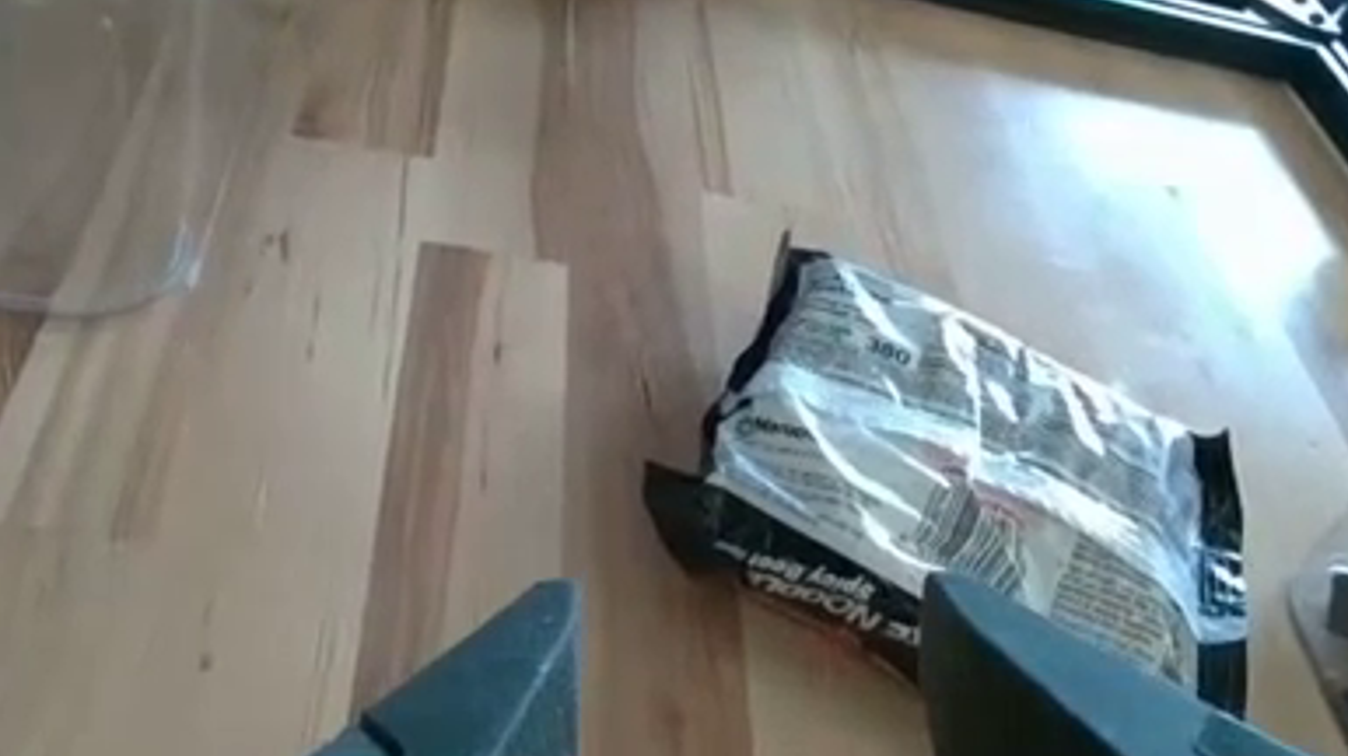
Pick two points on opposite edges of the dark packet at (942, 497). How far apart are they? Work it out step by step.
True span ≈ 13.9 cm
Edges: (723, 393), (1241, 639)
Span in the image = √((1241 - 723)² + (639 - 393)²) = 573 px
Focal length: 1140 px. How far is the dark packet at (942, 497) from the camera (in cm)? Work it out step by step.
Depth = focal length · true span / span in the image = 1140 · 13.9 / 573 = 27.7 cm
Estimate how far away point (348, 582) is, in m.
0.254
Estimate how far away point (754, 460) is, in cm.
26.7
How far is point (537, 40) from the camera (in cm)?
41.8
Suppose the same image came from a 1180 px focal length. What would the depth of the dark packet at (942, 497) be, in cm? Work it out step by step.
Depth = focal length · true span / span in the image = 1180 · 13.9 / 573 = 28.6 cm
